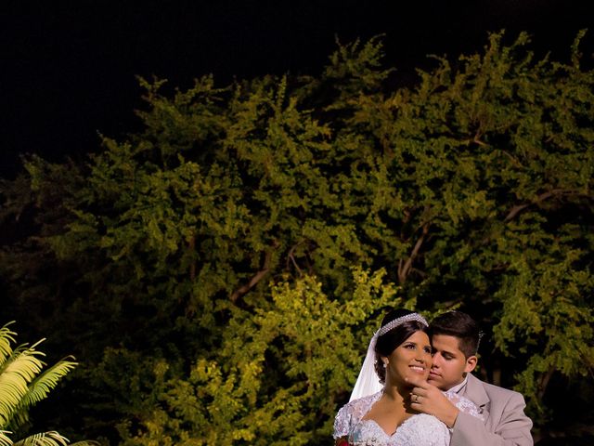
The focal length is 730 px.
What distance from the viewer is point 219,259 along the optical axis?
16.6m

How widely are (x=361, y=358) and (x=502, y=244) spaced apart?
13.2 feet

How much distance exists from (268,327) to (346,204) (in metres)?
3.46

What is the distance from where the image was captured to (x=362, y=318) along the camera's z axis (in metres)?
13.9

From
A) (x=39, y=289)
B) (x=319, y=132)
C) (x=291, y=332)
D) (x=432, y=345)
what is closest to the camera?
(x=432, y=345)

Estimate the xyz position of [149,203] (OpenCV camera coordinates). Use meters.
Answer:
(-3.12, -0.40, 15.56)

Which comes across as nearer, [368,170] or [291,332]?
[291,332]

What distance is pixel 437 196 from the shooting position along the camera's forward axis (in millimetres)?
16359

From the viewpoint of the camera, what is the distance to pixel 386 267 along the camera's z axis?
1770 cm

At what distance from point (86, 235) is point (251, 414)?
623 centimetres

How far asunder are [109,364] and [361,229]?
6.24 m

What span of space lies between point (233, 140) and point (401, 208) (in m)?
4.03

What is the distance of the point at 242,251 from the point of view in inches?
651

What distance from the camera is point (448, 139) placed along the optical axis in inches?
626

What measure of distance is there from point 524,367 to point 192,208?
28.2ft

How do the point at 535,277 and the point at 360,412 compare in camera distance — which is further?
the point at 535,277

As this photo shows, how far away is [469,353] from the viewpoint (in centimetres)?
371

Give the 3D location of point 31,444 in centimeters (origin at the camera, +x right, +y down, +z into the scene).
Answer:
(-340, 283, 937)

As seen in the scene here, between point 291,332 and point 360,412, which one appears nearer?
point 360,412

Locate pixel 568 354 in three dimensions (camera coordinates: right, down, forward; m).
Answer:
(5.13, 2.48, 13.85)

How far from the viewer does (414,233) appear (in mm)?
17156

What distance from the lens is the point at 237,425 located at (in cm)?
1275

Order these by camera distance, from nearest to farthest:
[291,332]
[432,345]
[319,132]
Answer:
[432,345] < [291,332] < [319,132]
